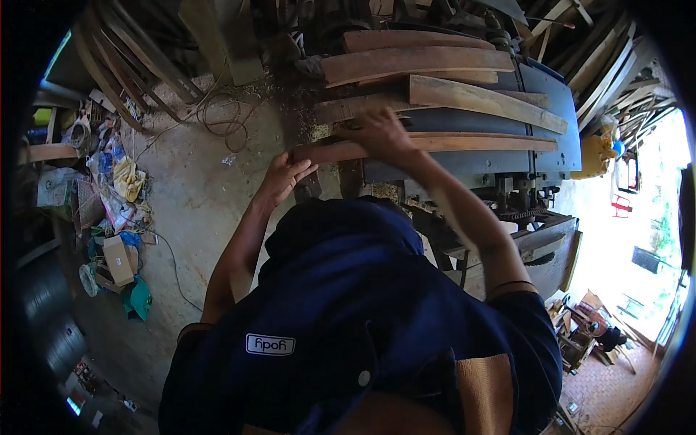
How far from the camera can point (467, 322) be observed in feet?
0.496

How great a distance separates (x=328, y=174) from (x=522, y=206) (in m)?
0.988

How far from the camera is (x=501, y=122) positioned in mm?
501

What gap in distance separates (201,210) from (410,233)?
128.2 cm

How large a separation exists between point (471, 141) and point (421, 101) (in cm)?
16.8

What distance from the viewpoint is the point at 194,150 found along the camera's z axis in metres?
1.060

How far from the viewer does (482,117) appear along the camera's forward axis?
19.25 inches

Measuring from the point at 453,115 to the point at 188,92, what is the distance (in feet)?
4.967

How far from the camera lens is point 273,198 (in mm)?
394

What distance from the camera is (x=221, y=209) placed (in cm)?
116.5

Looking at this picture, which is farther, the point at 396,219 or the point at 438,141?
the point at 438,141

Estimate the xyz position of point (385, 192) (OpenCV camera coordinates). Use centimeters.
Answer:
(17.4, -15.4, 126.8)

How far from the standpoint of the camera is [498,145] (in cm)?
48.9

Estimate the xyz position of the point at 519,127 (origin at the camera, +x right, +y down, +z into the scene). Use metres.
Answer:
(0.514, -0.287, 0.512)

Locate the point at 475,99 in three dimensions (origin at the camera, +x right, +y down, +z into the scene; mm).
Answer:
(298, -296, 434)

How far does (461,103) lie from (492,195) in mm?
361

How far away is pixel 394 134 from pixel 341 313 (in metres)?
0.306

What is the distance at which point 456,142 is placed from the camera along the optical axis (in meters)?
0.472

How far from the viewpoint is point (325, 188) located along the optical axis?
1237mm
